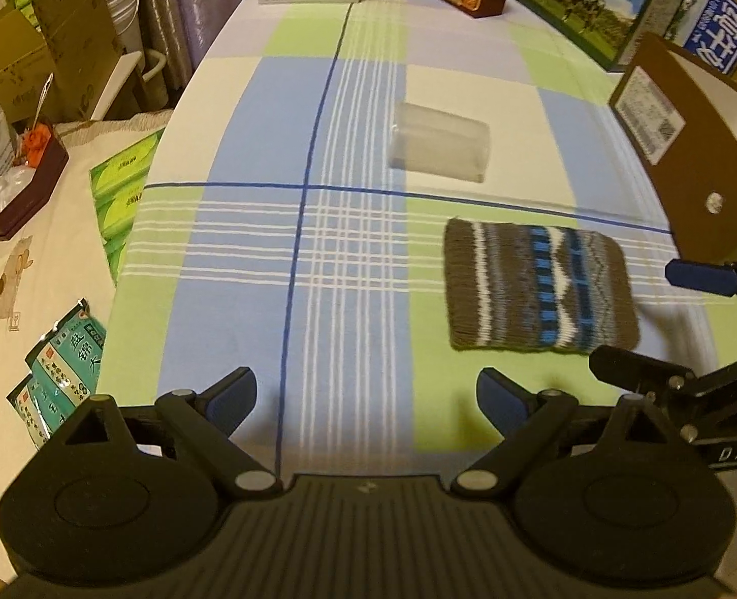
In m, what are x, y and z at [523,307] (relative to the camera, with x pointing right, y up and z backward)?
(0.093, -0.005, -0.214)

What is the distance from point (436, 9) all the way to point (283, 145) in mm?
332

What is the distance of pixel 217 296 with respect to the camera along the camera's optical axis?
222 mm

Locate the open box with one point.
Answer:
(701,176)

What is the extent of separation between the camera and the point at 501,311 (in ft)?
0.698

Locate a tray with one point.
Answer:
(17,186)

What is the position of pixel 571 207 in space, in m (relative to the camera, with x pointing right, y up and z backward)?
(0.168, 0.074, -0.275)

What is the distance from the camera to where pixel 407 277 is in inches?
9.37

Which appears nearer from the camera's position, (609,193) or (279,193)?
(279,193)

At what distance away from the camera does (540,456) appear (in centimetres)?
7.0

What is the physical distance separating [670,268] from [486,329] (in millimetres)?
137

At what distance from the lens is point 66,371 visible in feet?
1.333

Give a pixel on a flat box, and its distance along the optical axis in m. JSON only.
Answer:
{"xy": [631, 14], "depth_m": 0.292}

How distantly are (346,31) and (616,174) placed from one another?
32.7 cm

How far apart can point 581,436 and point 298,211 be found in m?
0.218

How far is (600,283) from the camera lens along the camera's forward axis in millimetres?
224

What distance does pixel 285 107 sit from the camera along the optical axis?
0.289 meters

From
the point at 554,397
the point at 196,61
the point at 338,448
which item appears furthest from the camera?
the point at 196,61

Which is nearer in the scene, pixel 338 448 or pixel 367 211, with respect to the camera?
pixel 338 448

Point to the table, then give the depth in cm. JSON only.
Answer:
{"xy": [255, 242], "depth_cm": 23.8}

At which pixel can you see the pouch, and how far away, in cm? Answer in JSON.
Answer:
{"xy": [537, 291], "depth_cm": 21.9}

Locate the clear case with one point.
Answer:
(438, 143)

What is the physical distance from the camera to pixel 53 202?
1.781ft
